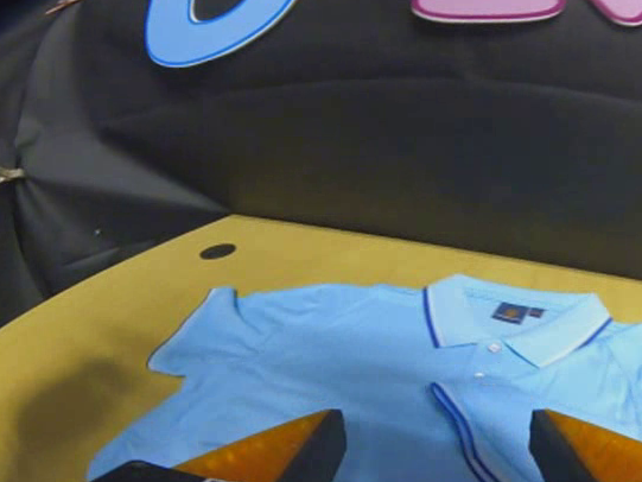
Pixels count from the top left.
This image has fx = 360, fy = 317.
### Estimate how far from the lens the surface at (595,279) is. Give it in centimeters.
I'd say 32.0 centimeters.

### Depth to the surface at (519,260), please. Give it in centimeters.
It's about 38.6 centimeters away.

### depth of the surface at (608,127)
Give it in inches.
That's 8.8 inches.

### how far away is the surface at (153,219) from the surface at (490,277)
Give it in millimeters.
I get 623 millimeters.

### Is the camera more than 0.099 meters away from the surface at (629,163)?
yes

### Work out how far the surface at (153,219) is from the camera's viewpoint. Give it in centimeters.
The surface at (153,219) sits about 66.0 centimeters away.

